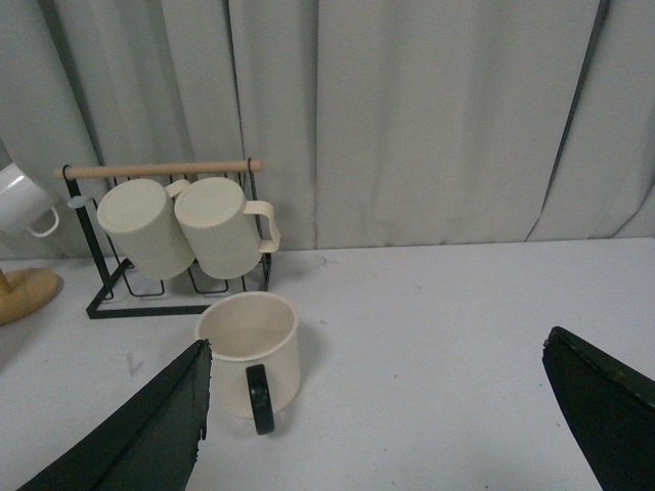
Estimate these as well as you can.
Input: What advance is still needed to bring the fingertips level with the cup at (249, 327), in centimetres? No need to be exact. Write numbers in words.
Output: twenty-six centimetres
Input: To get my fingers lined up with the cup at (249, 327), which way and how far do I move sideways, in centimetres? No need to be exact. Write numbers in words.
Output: left by nine centimetres
